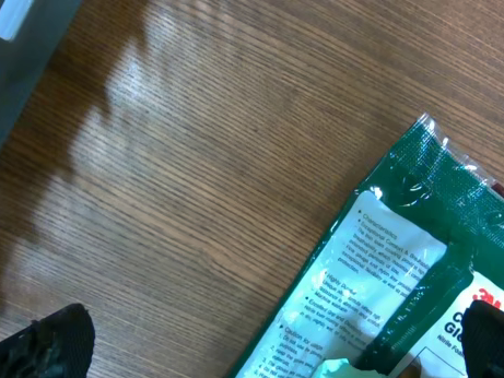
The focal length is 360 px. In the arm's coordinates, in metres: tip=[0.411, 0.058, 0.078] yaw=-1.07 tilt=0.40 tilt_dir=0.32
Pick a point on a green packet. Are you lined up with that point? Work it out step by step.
Green packet: at (433, 244)
Going straight down, the gripper lands at: (262, 252)
Gap right in the picture ≈ 0.084 m
Gap up in the picture ≈ 0.006 m
Picture right, in the arm's axes = (cos(yaw), sin(yaw)) = (cos(-1.07), sin(-1.07)) = (0.480, -0.877)
Picture up, in the arm's axes = (-sin(yaw), cos(yaw)) = (0.877, 0.480)
Move = gap right * picture right + gap up * picture up = 0.084 * (0.480, -0.877) + 0.006 * (0.877, 0.480) = (0.046, -0.071) m
Target = tip + move = (0.411, 0.058) + (0.046, -0.071) = (0.457, -0.013) m
Length of the move = sqrt(0.046^2 + (-0.071)^2) = 0.085 m
Lined up (within 0.02 m)? 0.085 >= 0.02, so no
